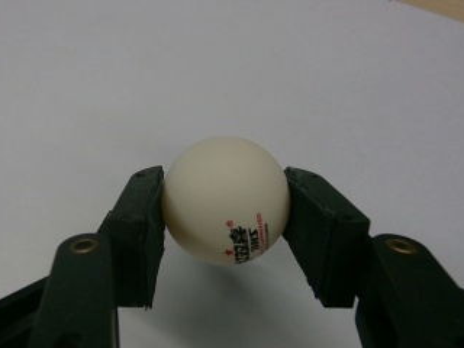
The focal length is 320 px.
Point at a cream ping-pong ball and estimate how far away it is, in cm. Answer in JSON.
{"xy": [225, 202], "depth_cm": 7.4}
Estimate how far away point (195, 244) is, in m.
0.079
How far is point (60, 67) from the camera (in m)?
0.192
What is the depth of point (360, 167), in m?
0.163
